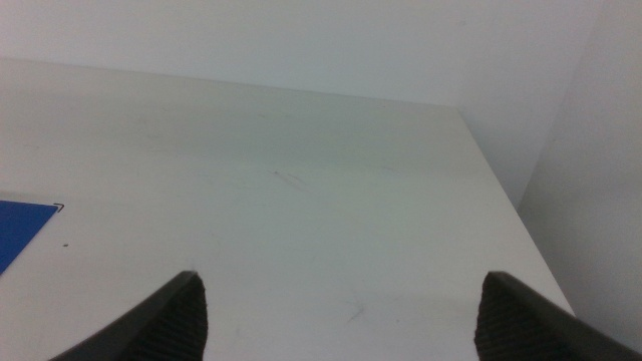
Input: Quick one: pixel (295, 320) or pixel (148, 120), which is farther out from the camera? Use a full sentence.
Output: Of pixel (148, 120) and pixel (295, 320), the camera is farther from pixel (148, 120).
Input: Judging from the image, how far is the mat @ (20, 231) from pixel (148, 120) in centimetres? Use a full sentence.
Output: From the mat @ (20, 231) to pixel (148, 120) it is 20.8 cm.
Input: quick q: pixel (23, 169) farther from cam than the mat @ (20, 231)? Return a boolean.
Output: true
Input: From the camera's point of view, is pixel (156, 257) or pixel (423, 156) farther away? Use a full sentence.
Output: Between pixel (423, 156) and pixel (156, 257), the greater distance from the camera belongs to pixel (423, 156).
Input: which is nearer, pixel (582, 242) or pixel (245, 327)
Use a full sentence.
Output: When pixel (582, 242) and pixel (245, 327) are compared by distance to the camera, the closer is pixel (245, 327).
